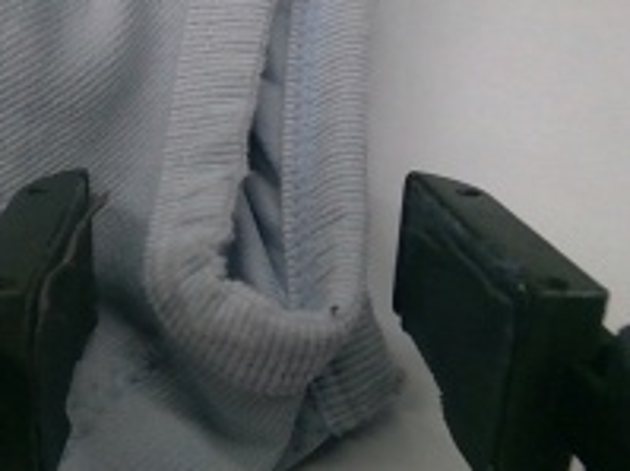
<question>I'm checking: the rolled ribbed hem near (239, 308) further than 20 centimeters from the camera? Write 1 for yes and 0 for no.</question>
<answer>0</answer>
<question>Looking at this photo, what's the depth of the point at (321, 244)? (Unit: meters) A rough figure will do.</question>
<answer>0.10 meters</answer>
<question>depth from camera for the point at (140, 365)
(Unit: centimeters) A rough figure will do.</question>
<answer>10 centimeters</answer>
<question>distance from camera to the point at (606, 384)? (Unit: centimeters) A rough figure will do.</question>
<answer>7 centimeters</answer>
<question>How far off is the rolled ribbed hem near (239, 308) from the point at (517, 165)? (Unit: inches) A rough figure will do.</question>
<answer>3 inches</answer>
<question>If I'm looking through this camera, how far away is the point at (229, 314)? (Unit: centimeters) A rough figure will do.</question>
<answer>9 centimeters</answer>
